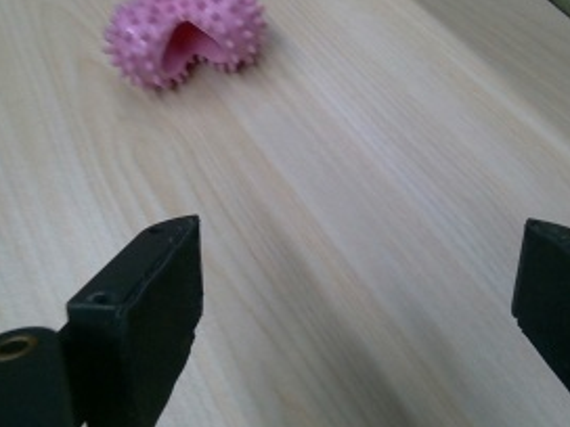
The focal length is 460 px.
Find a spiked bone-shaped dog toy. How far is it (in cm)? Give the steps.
Position in the image: (189, 21)
Edges: (112, 23), (262, 23)
Size in pixels = 262 − 112 = 150 px
Actual size ≈ 5.3 cm
Distance = focal length × actual size / size in pixels = 460 × 5.3 / 150 = 16.3 cm
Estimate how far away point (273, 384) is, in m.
0.13
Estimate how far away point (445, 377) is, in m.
0.13
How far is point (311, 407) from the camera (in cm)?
13.1
